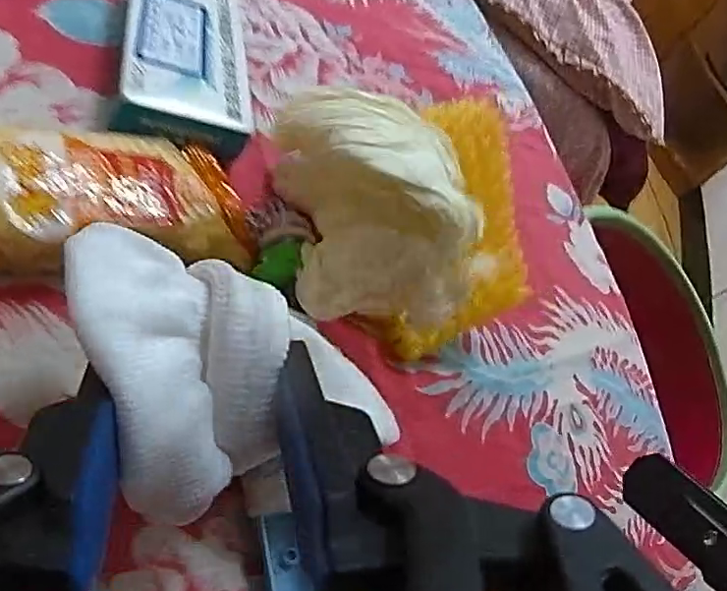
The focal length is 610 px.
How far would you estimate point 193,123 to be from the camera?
190mm

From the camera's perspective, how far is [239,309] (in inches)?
4.52

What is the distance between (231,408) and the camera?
11.3cm

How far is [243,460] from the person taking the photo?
0.395 ft

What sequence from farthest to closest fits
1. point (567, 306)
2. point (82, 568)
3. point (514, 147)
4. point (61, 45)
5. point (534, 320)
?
point (514, 147)
point (567, 306)
point (534, 320)
point (61, 45)
point (82, 568)

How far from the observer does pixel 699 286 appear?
1847mm

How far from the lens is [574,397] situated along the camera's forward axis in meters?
0.273

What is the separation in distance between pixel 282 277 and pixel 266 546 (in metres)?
0.080

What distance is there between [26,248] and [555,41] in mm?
770

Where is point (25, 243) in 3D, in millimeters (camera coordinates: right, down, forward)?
(-86, -12, 136)

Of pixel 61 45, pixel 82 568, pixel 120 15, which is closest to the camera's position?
pixel 82 568

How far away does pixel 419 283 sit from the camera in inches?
6.27

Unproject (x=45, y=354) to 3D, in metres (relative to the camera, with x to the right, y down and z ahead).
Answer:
(-0.084, 0.018, 0.146)

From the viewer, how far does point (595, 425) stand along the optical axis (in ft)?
0.904

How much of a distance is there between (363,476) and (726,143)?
2.723m

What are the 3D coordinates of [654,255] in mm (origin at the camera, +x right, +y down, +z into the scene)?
(253, -24, 477)

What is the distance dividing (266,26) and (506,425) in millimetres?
213

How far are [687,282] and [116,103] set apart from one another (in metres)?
0.480

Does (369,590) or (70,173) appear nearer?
(369,590)

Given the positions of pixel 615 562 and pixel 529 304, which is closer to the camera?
pixel 615 562

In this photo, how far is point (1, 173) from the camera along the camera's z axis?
13.4cm

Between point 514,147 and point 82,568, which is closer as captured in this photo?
point 82,568

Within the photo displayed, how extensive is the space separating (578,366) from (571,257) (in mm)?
72
